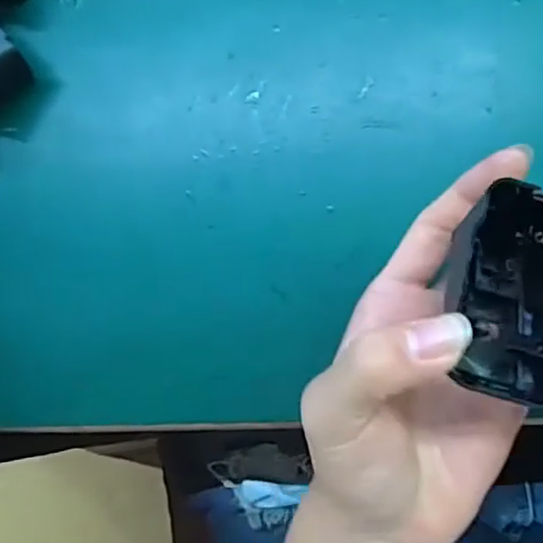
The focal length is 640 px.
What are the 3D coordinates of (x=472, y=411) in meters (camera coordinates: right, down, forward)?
(0.076, 0.053, 0.249)

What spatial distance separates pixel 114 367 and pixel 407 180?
177 millimetres

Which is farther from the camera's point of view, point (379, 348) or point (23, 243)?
point (23, 243)

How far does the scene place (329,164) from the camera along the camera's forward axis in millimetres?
309

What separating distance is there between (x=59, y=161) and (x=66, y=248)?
46 mm

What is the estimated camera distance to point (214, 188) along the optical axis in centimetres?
31.9

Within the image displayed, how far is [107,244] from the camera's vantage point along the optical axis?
0.332 meters

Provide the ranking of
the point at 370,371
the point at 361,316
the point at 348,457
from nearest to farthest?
the point at 370,371 < the point at 348,457 < the point at 361,316

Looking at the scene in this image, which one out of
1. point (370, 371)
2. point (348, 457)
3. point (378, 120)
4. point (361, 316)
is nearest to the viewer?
point (370, 371)

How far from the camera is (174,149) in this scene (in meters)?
0.321

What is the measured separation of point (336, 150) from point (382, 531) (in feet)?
0.553

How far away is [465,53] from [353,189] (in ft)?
0.275

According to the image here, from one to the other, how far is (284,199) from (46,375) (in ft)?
0.511

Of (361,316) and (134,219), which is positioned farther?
(134,219)

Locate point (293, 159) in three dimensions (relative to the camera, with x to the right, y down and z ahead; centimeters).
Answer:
(1.0, -5.6, 31.2)

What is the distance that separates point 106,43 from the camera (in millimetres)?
331

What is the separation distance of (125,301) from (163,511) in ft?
0.434

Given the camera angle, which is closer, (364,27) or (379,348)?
(379,348)

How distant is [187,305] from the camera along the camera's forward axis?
33.0 cm

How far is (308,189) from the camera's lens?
310 mm

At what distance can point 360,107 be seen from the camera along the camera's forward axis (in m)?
0.308

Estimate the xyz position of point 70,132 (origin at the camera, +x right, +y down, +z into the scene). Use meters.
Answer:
(-0.107, -0.074, 0.334)

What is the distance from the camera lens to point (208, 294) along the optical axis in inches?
12.90
